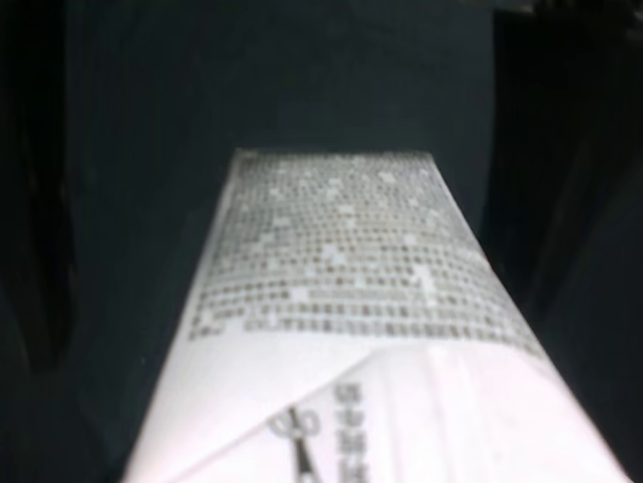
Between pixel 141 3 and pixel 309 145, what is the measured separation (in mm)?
138

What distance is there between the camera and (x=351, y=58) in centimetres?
49.1

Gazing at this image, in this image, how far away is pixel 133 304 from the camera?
0.406 metres

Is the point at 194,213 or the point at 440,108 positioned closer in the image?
the point at 194,213

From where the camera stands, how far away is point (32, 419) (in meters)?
0.374

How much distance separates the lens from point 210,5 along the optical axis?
471 mm

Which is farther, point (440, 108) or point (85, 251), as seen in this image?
point (440, 108)

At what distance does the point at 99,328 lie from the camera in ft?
1.300

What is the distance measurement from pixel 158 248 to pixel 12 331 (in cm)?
8.7

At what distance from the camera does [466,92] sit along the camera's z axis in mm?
507

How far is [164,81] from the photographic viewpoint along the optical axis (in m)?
0.450

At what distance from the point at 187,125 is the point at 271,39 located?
0.085 metres

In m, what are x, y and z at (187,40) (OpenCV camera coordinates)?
(-0.085, -0.127, 0.462)

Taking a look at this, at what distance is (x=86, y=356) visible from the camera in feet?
1.280

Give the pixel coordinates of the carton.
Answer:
(357, 334)

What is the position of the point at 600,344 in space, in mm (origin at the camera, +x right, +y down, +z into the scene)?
(162, 60, 440)

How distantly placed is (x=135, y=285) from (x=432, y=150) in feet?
0.693

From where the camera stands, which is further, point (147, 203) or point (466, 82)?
point (466, 82)
